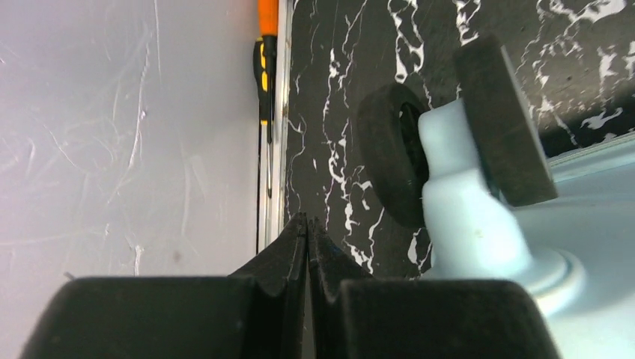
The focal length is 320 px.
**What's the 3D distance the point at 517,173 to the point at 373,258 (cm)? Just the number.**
25.4

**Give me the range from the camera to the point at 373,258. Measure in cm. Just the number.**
33.6

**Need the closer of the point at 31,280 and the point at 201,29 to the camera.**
point at 31,280

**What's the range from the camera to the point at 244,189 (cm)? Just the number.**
42.2

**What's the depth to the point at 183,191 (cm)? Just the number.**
32.7

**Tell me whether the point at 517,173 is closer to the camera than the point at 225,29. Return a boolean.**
true

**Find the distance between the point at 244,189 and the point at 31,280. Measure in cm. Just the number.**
23.7

